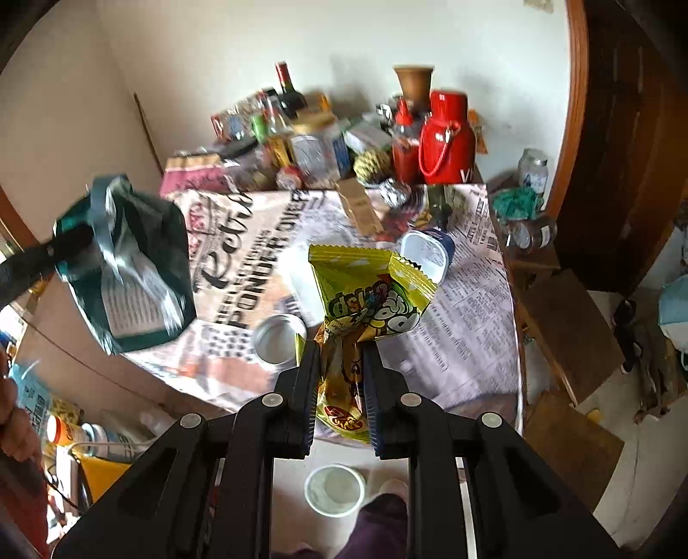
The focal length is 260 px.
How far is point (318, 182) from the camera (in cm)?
55.4
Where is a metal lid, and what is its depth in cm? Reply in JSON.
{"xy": [277, 340], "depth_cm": 34.3}
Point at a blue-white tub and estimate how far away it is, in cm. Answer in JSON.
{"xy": [425, 254], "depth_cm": 34.2}
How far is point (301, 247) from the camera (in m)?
0.449
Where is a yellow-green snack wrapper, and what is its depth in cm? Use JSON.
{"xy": [369, 297], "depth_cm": 11.7}
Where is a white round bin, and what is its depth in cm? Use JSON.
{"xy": [333, 490], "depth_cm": 70.1}
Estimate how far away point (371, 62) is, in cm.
52.3
